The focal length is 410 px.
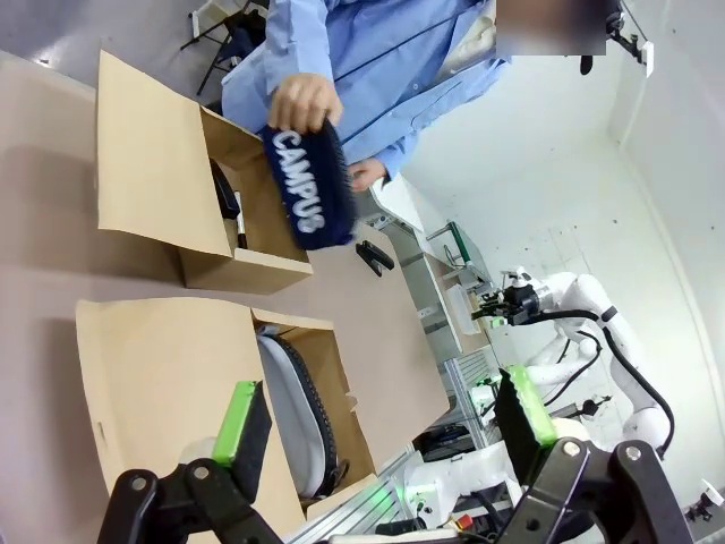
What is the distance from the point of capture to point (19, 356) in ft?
0.854

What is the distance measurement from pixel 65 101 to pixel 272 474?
503 millimetres

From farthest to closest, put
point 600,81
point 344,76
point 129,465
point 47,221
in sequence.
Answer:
point 600,81 → point 344,76 → point 47,221 → point 129,465

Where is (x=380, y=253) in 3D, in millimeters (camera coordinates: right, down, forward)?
(48, -67, 1112)

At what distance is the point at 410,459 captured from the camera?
1.119 m

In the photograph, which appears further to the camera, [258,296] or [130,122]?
[258,296]

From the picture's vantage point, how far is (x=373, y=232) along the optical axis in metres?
1.216

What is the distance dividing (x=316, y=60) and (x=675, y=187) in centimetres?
340.3

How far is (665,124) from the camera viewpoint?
248.6 cm

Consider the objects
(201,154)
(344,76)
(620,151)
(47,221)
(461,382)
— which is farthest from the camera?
(620,151)

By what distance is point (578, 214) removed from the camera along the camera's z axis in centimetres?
330.5

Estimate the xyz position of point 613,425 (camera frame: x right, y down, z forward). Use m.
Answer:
(1.926, 1.132, 2.605)

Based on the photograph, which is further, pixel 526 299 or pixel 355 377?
pixel 526 299

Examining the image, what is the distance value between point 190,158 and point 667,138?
11.580ft

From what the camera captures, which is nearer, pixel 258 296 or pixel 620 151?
pixel 258 296

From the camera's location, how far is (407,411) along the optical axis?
2.980ft

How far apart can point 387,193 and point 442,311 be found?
68.1cm

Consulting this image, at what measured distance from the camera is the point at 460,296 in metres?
2.301

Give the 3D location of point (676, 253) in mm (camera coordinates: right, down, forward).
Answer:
(2734, -214, 2834)

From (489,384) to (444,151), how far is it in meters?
1.979

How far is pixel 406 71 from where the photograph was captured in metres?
0.706

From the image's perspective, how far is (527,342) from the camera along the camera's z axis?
2.918 metres
